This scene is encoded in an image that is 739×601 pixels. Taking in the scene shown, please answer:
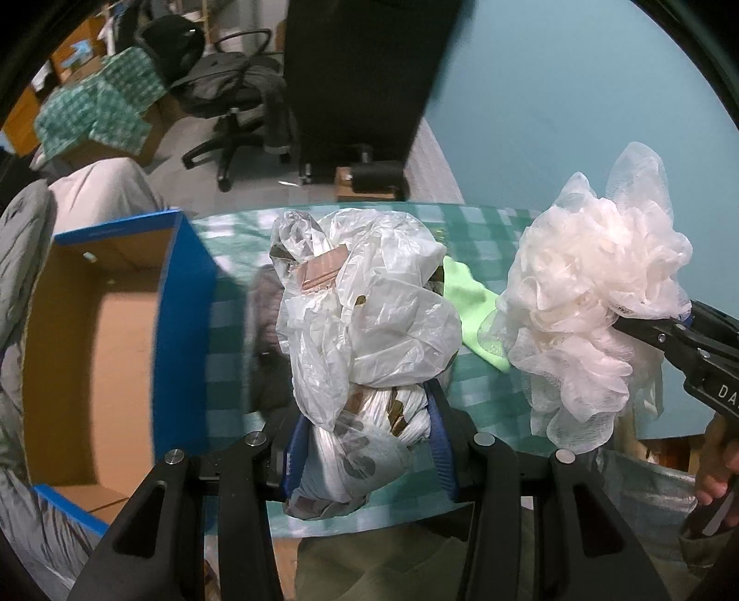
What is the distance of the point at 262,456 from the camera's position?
70 mm

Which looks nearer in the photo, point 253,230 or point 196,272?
point 196,272

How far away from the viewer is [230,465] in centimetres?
6.2

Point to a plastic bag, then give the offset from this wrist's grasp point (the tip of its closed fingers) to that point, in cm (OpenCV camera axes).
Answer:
(369, 304), offset (0.1, -3.7, -4.4)

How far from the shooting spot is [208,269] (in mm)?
284

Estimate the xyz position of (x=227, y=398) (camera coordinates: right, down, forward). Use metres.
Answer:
(-0.146, 0.091, 0.262)

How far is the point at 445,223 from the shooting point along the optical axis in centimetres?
36.5

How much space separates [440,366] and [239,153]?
5.245 feet

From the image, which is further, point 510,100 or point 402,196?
point 402,196

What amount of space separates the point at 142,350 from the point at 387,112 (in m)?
1.039

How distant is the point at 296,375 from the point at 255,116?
64.40 inches

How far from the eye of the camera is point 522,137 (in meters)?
0.457

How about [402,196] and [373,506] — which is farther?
[402,196]

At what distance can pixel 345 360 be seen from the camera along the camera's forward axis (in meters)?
0.087

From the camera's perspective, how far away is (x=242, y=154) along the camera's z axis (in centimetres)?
123.7

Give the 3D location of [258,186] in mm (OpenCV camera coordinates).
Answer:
(-514, -593, 1185)

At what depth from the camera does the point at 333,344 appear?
87 mm

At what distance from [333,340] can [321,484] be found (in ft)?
0.178
